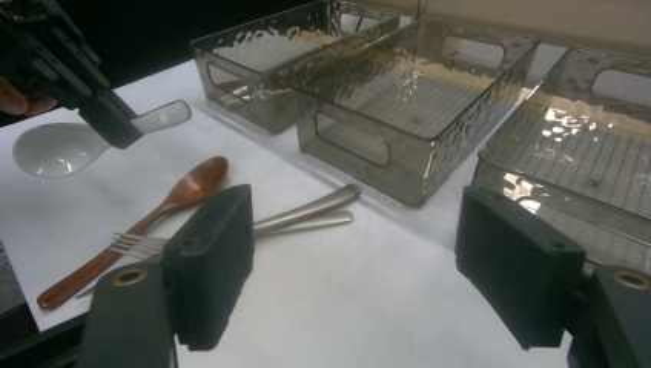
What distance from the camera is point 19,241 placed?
0.952 ft

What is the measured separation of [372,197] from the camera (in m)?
0.311

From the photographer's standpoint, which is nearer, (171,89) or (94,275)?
(94,275)

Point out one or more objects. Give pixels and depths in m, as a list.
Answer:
- white soup spoon (66, 144): 0.266 m

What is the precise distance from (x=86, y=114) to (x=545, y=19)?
95.6 centimetres

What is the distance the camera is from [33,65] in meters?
0.204

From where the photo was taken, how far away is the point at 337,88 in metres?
0.376

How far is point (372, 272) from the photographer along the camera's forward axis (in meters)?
0.252

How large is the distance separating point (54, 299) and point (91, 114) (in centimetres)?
13.8

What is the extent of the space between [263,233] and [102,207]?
167 millimetres

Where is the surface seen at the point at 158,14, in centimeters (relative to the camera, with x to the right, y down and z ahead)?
(-34.0, -34.8, 67.8)

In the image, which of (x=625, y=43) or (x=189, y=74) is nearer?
(x=189, y=74)

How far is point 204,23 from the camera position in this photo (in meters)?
0.762

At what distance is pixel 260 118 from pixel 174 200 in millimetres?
142

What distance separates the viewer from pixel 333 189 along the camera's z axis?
321 mm

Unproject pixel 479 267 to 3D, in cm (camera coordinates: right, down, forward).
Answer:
(4.2, 2.3, 9.0)

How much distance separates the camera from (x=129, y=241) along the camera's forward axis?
27.8 centimetres

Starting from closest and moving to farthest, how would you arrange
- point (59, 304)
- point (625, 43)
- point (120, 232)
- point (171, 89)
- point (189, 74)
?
point (59, 304)
point (120, 232)
point (171, 89)
point (189, 74)
point (625, 43)
